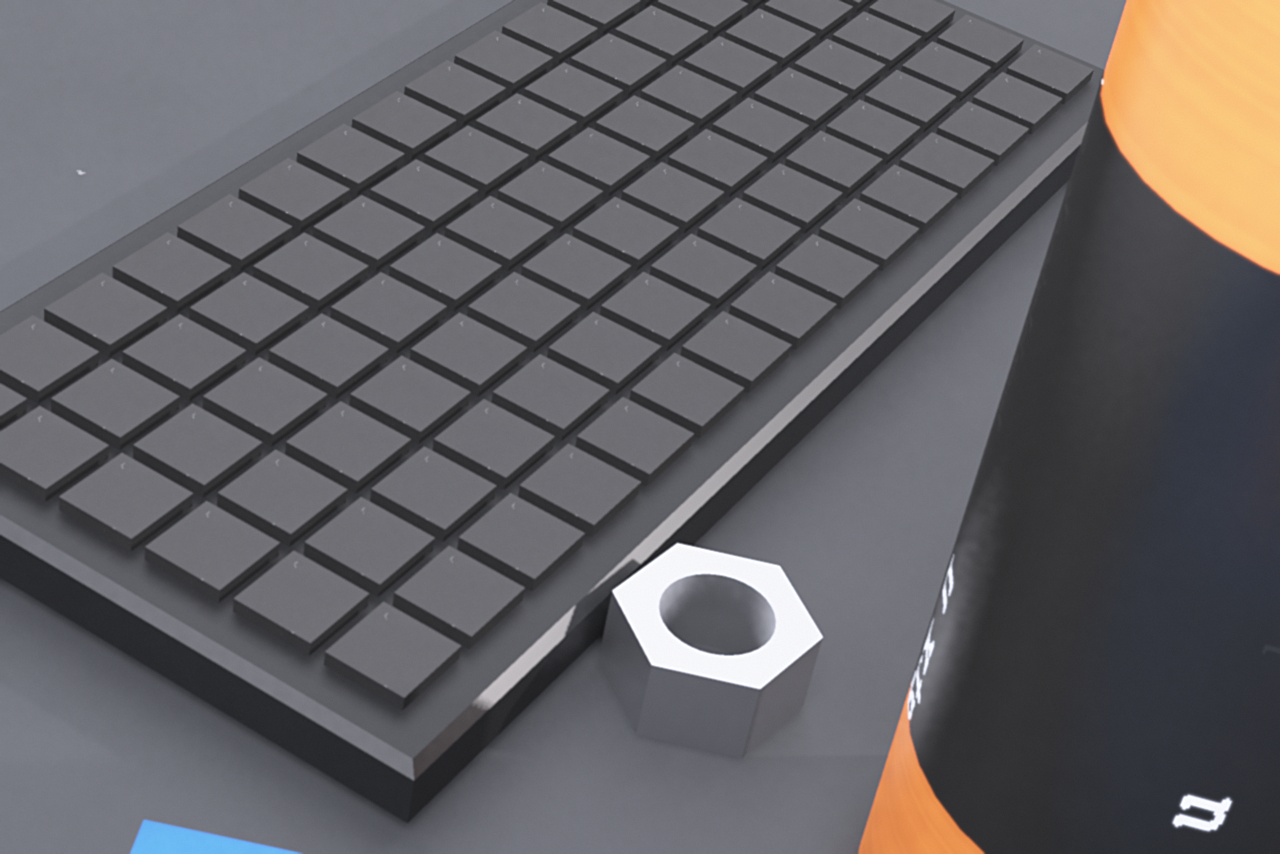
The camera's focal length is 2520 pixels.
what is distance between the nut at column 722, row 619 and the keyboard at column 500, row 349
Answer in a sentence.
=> The nut at column 722, row 619 and the keyboard at column 500, row 349 are 7.3 cm apart.
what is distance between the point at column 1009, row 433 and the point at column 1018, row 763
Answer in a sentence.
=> The point at column 1009, row 433 and the point at column 1018, row 763 are 4.7 cm apart.
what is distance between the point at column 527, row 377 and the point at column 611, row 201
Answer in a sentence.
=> The point at column 527, row 377 and the point at column 611, row 201 are 6.6 cm apart.
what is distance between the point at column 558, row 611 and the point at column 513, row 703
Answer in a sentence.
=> The point at column 558, row 611 and the point at column 513, row 703 are 1.9 cm apart.
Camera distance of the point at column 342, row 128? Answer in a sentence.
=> The distance between the lens and the point at column 342, row 128 is 53.5 cm.
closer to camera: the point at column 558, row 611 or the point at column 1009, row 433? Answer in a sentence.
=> Of the two, the point at column 558, row 611 and the point at column 1009, row 433, the one nearest the camera is the point at column 1009, row 433.
